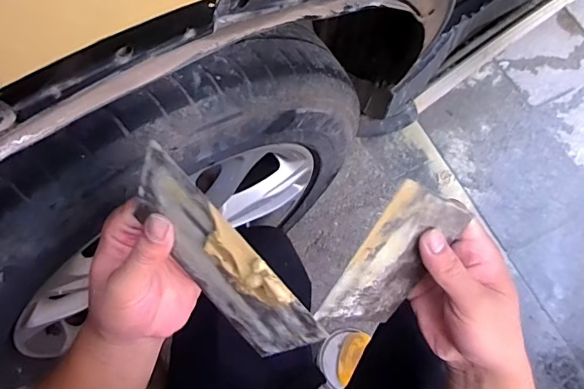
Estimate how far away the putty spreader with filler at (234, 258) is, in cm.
29.1
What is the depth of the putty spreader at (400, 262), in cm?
35.1
